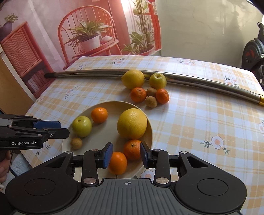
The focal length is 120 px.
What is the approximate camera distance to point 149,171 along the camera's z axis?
0.653 ft

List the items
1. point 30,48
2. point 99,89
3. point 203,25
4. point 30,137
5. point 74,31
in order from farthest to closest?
1. point 203,25
2. point 74,31
3. point 30,48
4. point 99,89
5. point 30,137

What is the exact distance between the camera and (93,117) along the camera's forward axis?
0.889ft

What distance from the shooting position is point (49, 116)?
365mm

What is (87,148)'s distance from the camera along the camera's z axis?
10.00 inches

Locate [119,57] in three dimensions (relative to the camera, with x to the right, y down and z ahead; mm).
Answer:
(-33, -264, 517)

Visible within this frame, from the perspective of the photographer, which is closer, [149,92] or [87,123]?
[87,123]

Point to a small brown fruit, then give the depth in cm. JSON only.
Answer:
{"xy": [76, 142], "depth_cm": 24.7}

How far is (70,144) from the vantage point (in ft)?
0.818

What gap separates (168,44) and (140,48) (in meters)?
0.442

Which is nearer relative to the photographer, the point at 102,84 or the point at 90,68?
the point at 102,84

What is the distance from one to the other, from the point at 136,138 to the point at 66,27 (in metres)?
0.780

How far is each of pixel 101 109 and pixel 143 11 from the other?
1013 millimetres

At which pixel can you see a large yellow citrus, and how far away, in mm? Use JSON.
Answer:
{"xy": [132, 123], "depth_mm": 213}

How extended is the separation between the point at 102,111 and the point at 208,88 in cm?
28.3

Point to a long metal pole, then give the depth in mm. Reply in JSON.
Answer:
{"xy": [206, 80], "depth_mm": 271}

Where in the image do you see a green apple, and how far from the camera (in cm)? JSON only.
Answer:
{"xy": [82, 126], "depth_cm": 24.9}

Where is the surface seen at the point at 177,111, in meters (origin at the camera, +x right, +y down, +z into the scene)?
(0.118, -0.010, 0.268)

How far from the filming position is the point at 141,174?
0.647 ft

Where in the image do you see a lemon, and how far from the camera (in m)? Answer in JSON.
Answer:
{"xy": [132, 79], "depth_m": 0.311}

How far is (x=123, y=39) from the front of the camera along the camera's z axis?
852 millimetres

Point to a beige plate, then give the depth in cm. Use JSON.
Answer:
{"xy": [114, 105], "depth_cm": 29.3}

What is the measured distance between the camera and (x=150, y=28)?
904mm
